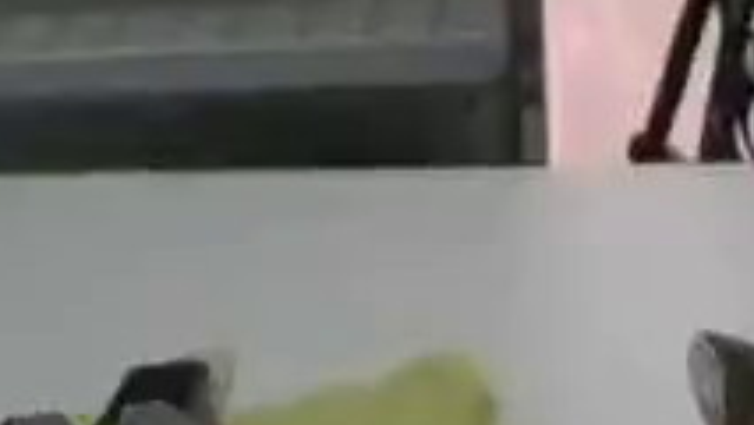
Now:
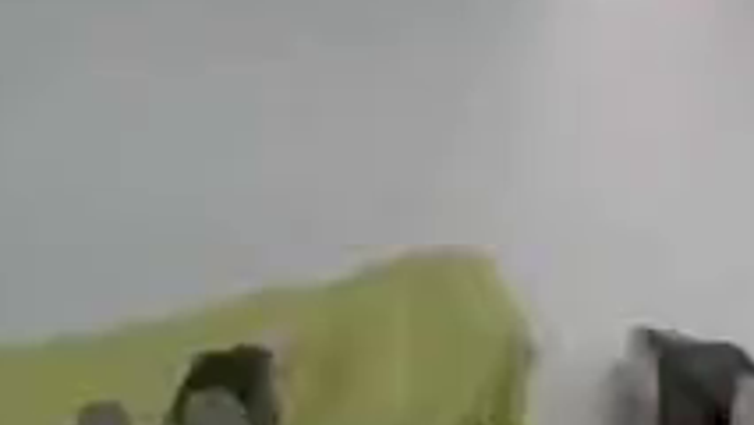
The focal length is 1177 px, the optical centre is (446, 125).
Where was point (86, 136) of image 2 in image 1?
[214, 303]
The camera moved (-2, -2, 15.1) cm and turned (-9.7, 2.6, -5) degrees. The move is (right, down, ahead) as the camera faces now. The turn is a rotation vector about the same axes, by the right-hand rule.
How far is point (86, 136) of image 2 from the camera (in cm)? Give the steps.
In image 1: (214, 303)
Lens distortion: small
Without the rotation = (214, 303) rotated by (9.7, -2.6, 5) degrees = (154, 80)
Shift in x = 154 − 86 = 68 px
Pixels from centre = 154 − 446 = -292 px
Depth = (focal length × move right − pixels from centre × move ahead) ÷ shift = (1177 × (-2) − (-292) × 15.1) ÷ 68 = (-2354 − (-4409.2)) ÷ 68 = 2055.2 ÷ 68 = 30.2 cm
